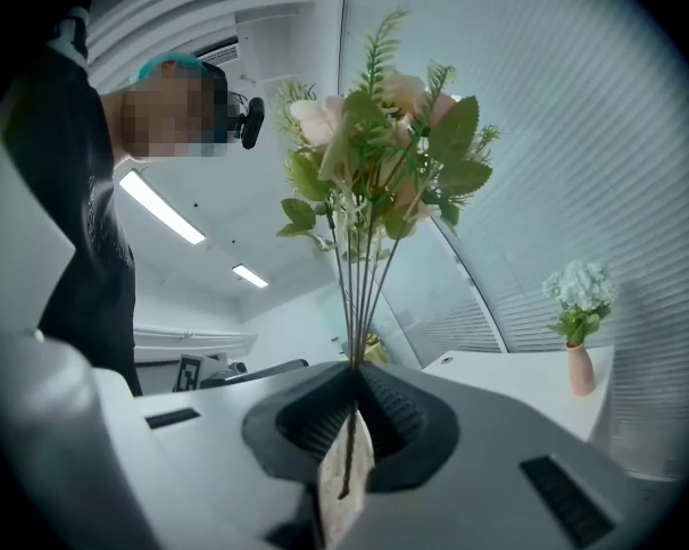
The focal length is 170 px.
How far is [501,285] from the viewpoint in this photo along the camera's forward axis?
1.511 ft

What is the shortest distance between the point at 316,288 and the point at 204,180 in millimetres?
3418

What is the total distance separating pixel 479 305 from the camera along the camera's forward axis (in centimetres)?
58.3

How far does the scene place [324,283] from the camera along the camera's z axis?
15.039ft

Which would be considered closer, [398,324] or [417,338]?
[417,338]

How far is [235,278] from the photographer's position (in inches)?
143.37

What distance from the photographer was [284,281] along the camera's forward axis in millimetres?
4526

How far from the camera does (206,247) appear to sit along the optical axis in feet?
8.144

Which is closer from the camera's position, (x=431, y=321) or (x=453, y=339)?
(x=453, y=339)

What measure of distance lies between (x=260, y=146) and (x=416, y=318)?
99.29 inches

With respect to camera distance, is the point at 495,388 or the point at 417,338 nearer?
the point at 495,388

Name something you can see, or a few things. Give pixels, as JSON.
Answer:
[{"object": "vase", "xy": [578, 368]}, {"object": "thin bundled stems", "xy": [360, 317]}]

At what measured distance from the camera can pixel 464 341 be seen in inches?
29.67

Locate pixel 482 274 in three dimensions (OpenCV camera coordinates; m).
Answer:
(0.510, -0.002, 0.528)

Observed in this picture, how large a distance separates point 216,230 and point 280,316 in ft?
8.535

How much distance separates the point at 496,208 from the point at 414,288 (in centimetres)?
72.9

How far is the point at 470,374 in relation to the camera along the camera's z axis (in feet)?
1.754

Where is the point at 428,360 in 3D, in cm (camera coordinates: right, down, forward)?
(70.4, 73.2, 127.4)
